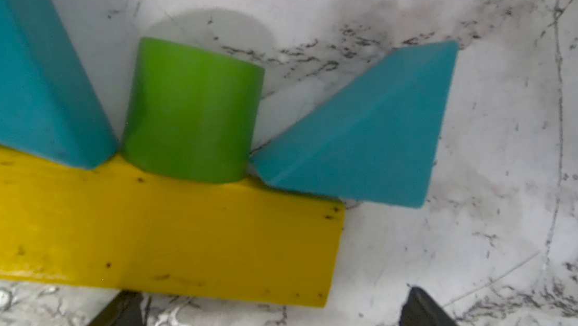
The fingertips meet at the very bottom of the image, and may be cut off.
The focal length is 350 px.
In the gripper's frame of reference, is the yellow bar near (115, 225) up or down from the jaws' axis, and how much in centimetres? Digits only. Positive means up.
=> 2.8
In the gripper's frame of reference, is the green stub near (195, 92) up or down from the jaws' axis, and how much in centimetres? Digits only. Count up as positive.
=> 5.4
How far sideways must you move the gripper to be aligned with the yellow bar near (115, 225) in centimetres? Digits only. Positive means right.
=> -3.9
